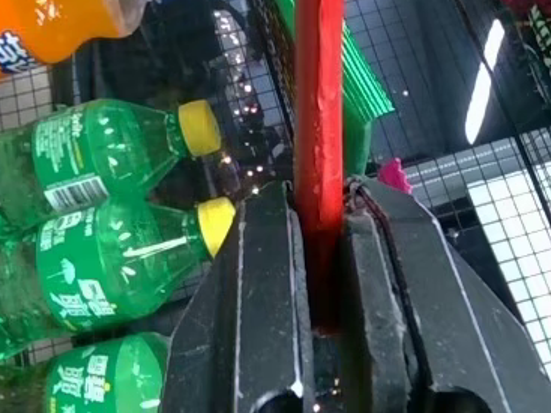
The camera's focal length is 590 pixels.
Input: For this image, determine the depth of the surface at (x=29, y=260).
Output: 30.0 centimetres.
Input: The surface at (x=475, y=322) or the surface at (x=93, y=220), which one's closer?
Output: The surface at (x=475, y=322).
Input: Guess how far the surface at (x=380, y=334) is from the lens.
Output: 6.7 centimetres.
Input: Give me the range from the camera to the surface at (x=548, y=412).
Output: 6.1 centimetres.
